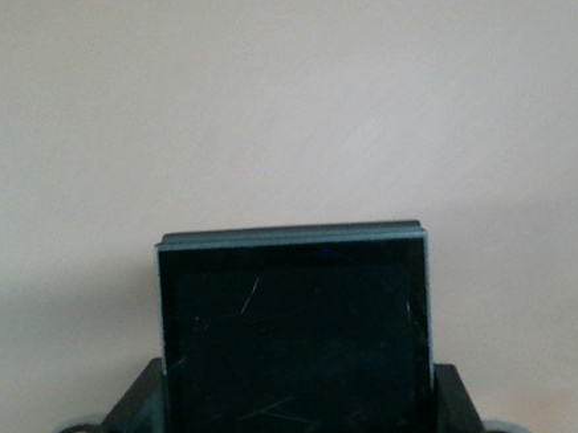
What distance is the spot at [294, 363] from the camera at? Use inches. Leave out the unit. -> 5.5
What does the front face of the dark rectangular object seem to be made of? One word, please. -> Glass
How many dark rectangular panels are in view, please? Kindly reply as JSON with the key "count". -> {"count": 1}
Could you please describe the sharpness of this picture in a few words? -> Somewhat soft and grainy
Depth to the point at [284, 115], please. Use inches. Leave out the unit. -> 9.3
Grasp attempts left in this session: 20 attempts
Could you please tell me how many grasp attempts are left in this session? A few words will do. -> 20 attempts
